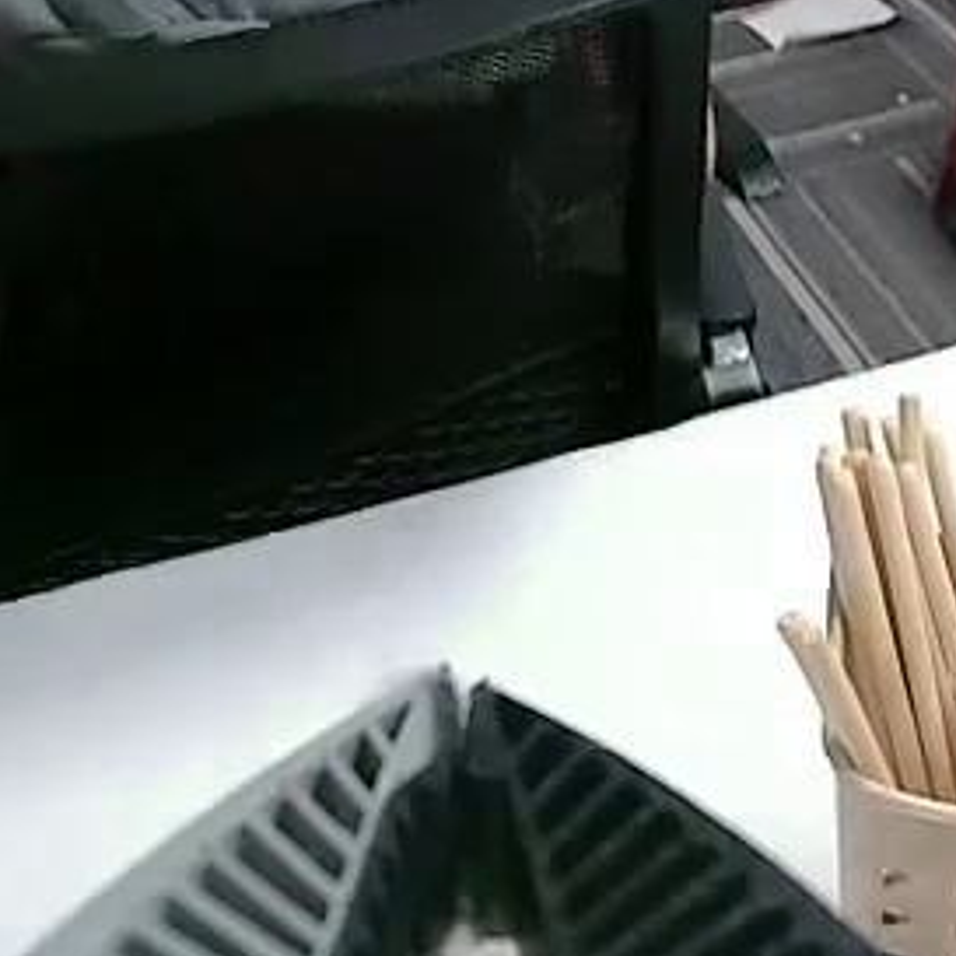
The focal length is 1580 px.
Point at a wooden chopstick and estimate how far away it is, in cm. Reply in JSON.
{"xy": [835, 691], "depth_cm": 30.9}
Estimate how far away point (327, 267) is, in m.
0.79
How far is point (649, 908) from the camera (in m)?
0.10
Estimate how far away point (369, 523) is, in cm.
59.3
